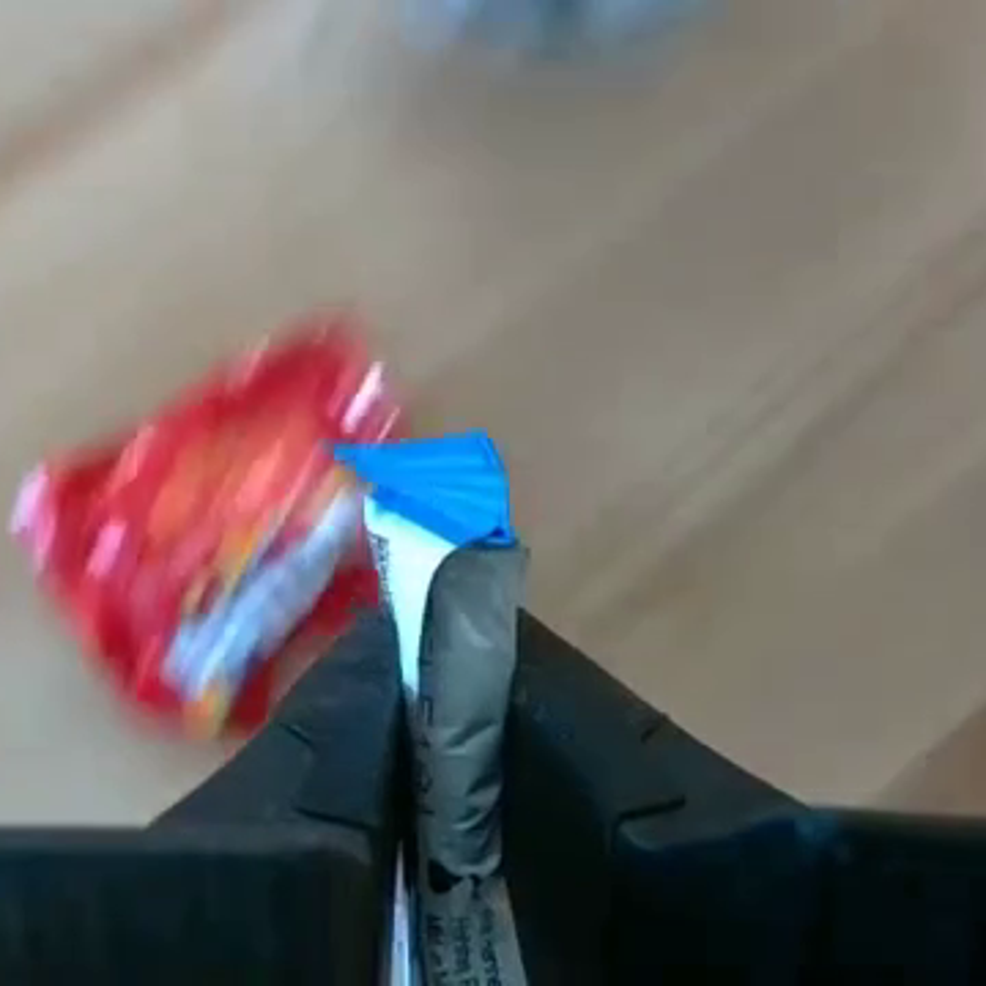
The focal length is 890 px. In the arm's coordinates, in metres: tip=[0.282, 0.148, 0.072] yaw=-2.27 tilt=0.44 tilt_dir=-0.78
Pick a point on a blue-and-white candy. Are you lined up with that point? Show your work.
Blue-and-white candy: pixel (439, 562)
Going straight down, the gripper lands at: (396, 623)
Offset right in the image ≈ -0.003 m
Offset up in the image ≈ 0.010 m
Image right, in the arm's axes = (cos(yaw), sin(yaw)) = (cos(-2.27), sin(-2.27)) = (-0.644, -0.765)
Image up, in the arm's axes = (-sin(yaw), cos(yaw)) = (0.765, -0.644)
Move = offset right × image right + offset up × image up = -0.003 × (-0.644, -0.765) + 0.010 × (0.765, -0.644) = (0.010, -0.004) m
New position = tip + move = (0.282, 0.148) + (0.010, -0.004) = (0.292, 0.144) m
Distance to move = √(0.010² + (-0.004)²) = 0.011 m
Lined up (within 0.02 m)? 0.011 < 0.02, so yes
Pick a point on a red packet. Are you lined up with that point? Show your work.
Red packet: pixel (198, 535)
Going straight down, the gripper lands at: (396, 623)
Offset right in the image ≈ -0.040 m
Offset up in the image ≈ 0.018 m
Image right, in the arm's axes = (cos(yaw), sin(yaw)) = (cos(-2.27), sin(-2.27)) = (-0.644, -0.765)
Image up, in the arm's axes = (-sin(yaw), cos(yaw)) = (0.765, -0.644)
Move = offset right × image right + offset up × image up = -0.040 × (-0.644, -0.765) + 0.018 × (0.765, -0.644) = (0.040, 0.019) m
New position = tip + move = (0.282, 0.148) + (0.040, 0.019) = (0.322, 0.167) m
Distance to move = √(0.040² + 0.019²) = 0.044 m
Lined up (within 0.02 m)? 0.044 ≥ 0.02, so no
